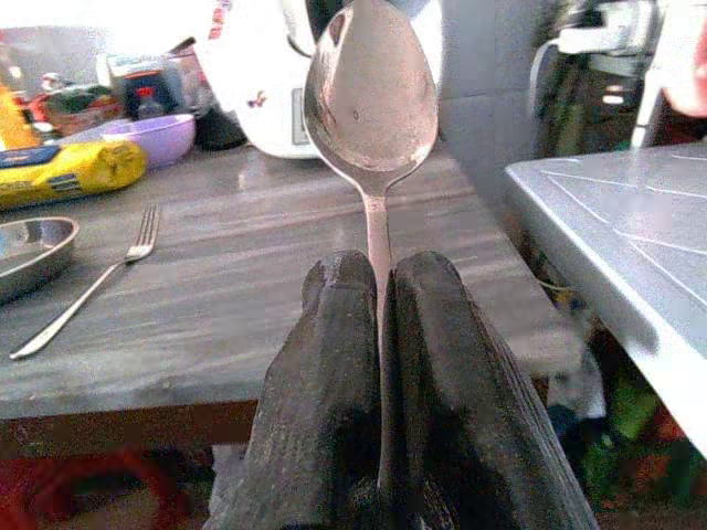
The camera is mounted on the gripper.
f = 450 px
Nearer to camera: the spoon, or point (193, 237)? the spoon
